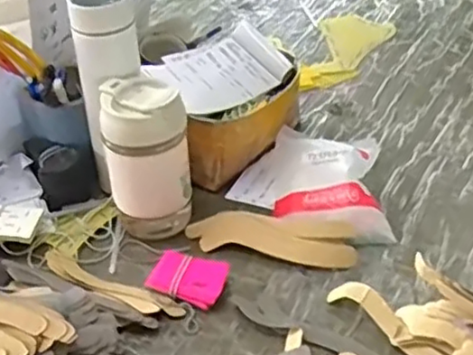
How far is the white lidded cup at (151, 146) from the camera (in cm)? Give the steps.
Opposite edges: (141, 73), (154, 239)
Physical size ≈ 17.0 cm
Apparent size = √((154 − 141)² + (239 − 73)²) = 167 px
Focal length ≈ 660 px
Distance = focal length × physical size ÷ apparent size = 660 × 17.0 ÷ 167 = 67.2 cm
